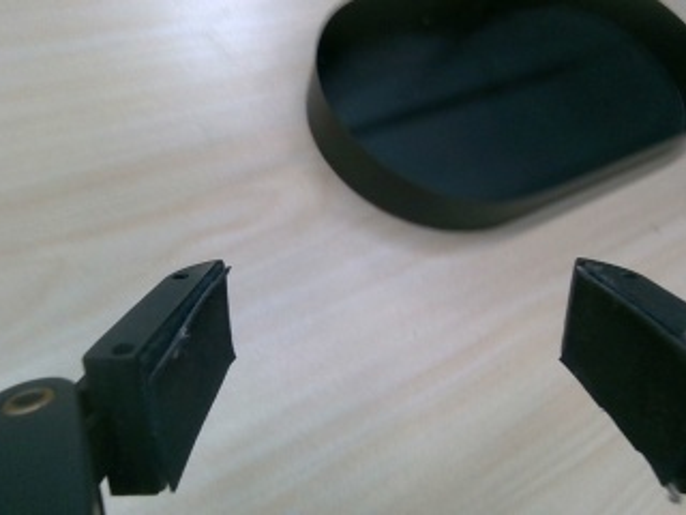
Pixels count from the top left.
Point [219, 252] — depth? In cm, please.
about 21 cm

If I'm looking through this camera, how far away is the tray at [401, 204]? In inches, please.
about 9 in

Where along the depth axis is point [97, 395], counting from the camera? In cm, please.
about 7 cm

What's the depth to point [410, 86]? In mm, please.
about 277 mm

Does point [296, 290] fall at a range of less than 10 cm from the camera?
no

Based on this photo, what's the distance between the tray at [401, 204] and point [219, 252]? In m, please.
about 0.09 m

